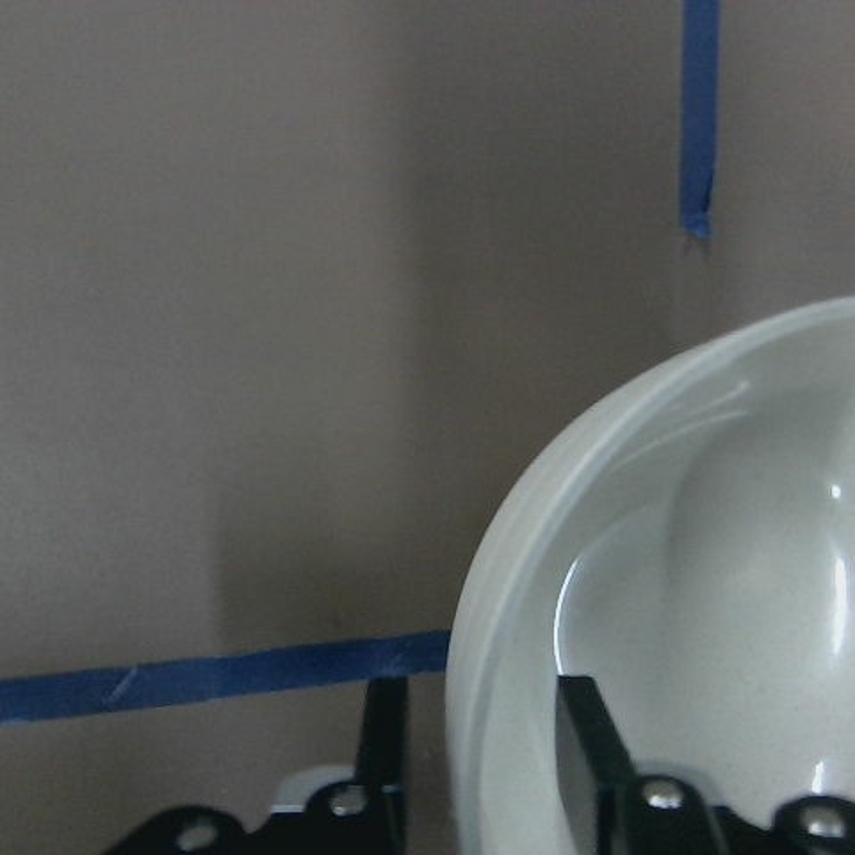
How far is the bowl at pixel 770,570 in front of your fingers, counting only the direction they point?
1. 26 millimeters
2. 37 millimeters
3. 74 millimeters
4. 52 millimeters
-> 4
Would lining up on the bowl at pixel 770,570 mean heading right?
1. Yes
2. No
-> 1
